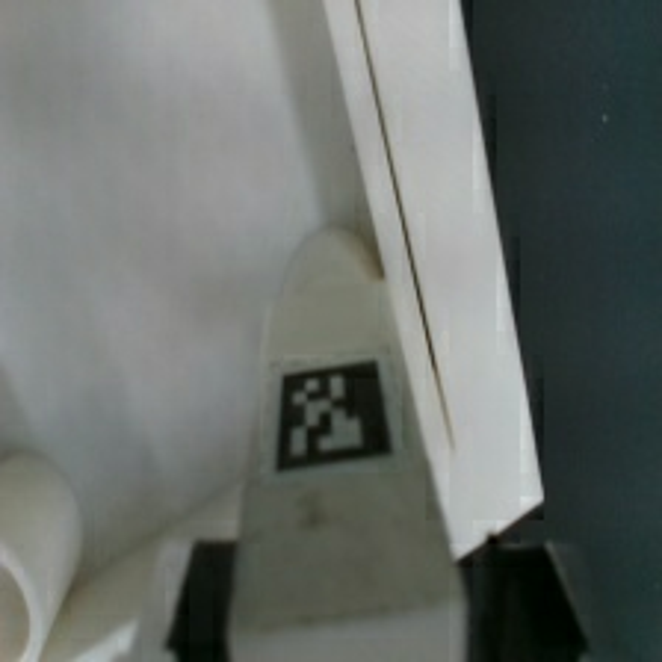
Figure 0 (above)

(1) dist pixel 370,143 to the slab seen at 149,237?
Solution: 7.4 cm
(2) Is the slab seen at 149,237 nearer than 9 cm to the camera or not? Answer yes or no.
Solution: no
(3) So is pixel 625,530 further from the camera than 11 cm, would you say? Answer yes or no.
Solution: yes
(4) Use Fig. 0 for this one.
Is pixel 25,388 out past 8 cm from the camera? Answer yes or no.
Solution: yes
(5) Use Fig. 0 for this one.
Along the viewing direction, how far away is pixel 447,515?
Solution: 13.6 cm
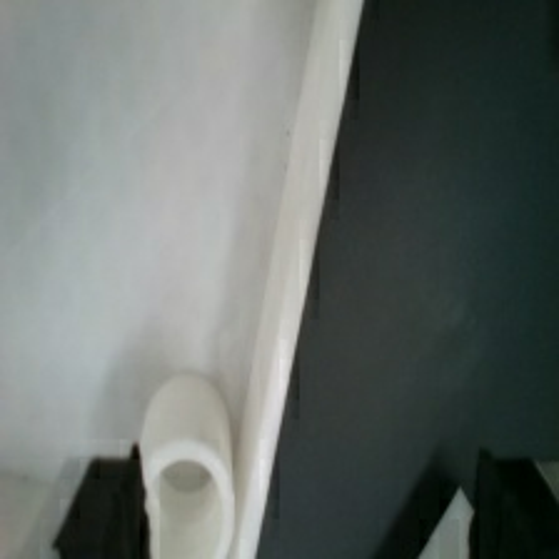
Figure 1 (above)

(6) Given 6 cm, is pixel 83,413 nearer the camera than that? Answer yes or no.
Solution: no
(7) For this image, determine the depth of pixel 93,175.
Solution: 13.0 cm
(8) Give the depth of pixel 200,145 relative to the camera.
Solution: 13.5 cm
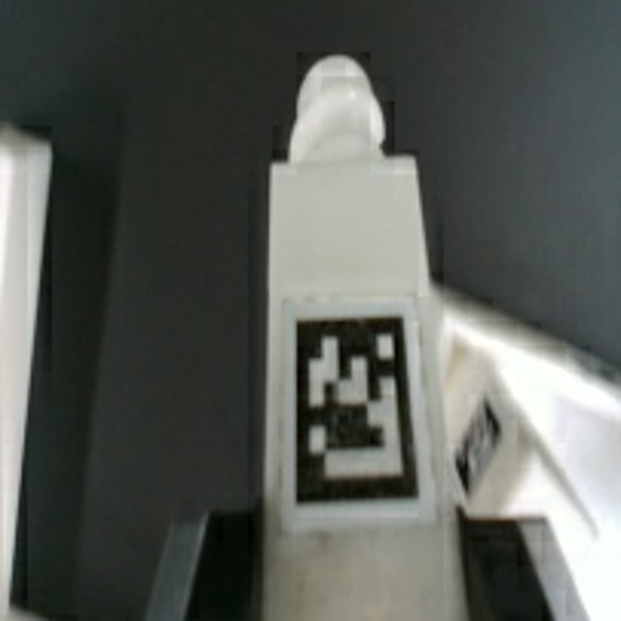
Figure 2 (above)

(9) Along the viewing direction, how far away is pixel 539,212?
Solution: 23.6 cm
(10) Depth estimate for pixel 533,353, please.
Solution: 24.2 cm
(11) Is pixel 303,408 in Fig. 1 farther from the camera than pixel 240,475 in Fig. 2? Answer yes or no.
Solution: no
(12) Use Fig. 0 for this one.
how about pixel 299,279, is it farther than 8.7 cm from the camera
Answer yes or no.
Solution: yes
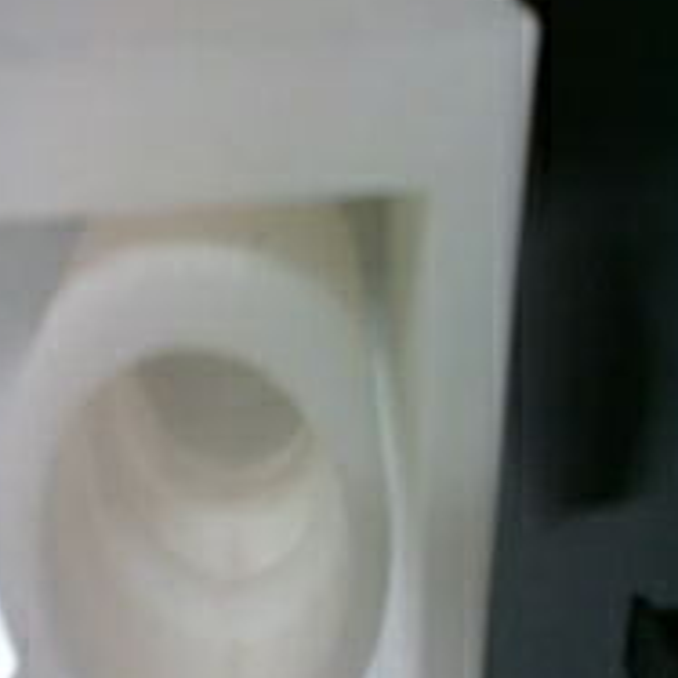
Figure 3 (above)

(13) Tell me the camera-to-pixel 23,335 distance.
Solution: 7.4 cm
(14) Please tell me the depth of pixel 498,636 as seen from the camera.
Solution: 9.8 cm
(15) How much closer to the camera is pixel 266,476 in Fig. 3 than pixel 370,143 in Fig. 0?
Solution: 3.4 cm
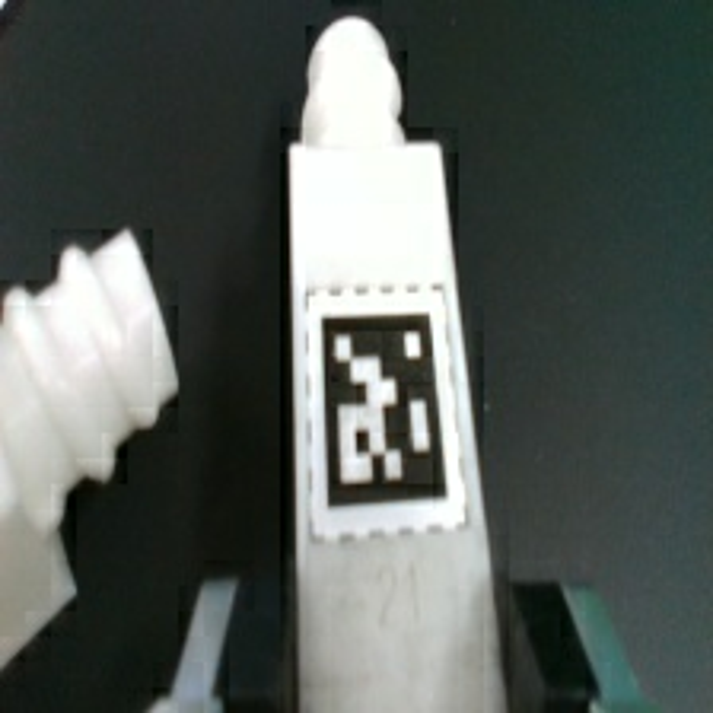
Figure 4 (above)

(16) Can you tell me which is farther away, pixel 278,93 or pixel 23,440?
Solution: pixel 278,93
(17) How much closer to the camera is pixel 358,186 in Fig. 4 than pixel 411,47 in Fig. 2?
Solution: 13.9 cm
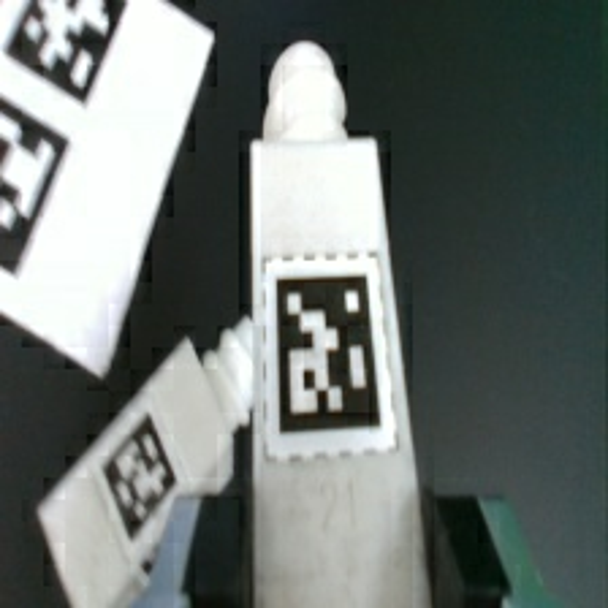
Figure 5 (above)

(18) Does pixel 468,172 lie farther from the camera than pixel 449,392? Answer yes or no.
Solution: yes
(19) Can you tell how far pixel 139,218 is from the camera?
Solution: 21.9 cm
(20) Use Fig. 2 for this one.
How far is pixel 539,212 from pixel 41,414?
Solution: 25.9 cm
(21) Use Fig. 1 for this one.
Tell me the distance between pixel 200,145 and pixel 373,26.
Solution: 6.5 cm
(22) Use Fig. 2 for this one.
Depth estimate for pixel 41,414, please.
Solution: 25.5 cm
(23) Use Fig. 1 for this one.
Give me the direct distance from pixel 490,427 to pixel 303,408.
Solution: 9.0 cm
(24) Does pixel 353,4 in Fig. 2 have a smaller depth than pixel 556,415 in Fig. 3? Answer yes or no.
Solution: no
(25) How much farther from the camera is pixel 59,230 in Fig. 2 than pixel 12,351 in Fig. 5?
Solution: 4.9 cm
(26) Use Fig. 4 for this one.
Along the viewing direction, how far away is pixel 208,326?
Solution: 11.5 cm
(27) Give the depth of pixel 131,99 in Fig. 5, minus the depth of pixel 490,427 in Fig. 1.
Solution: 5.4 cm
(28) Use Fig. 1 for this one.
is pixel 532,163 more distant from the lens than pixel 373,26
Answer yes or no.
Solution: yes
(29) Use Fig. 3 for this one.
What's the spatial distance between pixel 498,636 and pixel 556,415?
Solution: 2.6 cm
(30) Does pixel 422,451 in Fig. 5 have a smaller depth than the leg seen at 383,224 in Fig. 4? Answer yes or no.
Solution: no
